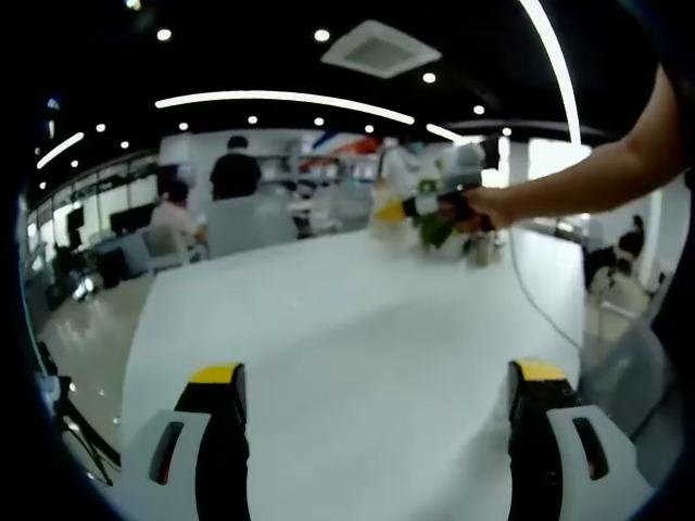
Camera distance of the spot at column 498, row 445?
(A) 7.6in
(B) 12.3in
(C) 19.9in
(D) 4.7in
(A) 7.6in

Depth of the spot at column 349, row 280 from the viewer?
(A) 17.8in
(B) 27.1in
(B) 27.1in

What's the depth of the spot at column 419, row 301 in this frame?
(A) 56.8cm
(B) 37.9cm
(A) 56.8cm

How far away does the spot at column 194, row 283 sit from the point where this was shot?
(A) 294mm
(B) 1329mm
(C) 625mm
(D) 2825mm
(C) 625mm

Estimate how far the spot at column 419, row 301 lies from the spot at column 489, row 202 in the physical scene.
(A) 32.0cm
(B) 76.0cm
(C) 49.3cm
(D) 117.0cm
(A) 32.0cm

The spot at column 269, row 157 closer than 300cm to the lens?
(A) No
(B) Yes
(A) No

